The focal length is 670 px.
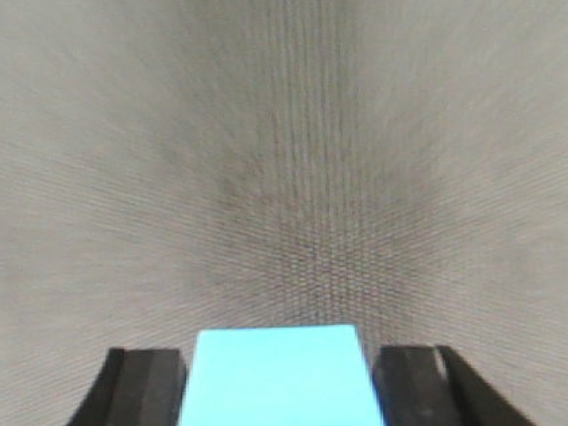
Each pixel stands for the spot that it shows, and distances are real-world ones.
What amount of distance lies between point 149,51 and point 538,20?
12.0cm

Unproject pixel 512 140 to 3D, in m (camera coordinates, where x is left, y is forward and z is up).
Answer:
(-0.071, 0.211, 0.023)

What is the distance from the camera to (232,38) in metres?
0.209

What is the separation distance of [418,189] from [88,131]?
0.106m

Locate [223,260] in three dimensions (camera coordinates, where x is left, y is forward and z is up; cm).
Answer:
(2.0, 21.5, -1.6)

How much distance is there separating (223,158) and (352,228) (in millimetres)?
47

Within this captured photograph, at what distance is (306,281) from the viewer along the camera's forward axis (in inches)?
8.53

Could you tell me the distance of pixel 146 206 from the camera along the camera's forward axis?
0.699ft

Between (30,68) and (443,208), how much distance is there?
0.137 metres

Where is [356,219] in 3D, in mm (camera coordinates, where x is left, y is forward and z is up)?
(-23, 215, -2)

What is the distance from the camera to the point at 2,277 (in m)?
0.215

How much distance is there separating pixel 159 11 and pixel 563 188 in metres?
0.137

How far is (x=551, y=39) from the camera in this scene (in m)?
0.207

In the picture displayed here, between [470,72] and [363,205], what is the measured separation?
5.3cm

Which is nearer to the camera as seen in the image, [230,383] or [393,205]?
[230,383]

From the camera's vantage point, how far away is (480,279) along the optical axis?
0.215 metres

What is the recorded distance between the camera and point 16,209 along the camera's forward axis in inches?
8.39

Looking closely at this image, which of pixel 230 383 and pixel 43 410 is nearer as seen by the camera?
pixel 230 383

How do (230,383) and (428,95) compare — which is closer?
(230,383)

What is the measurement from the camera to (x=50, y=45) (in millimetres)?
208

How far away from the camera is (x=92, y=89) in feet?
0.688
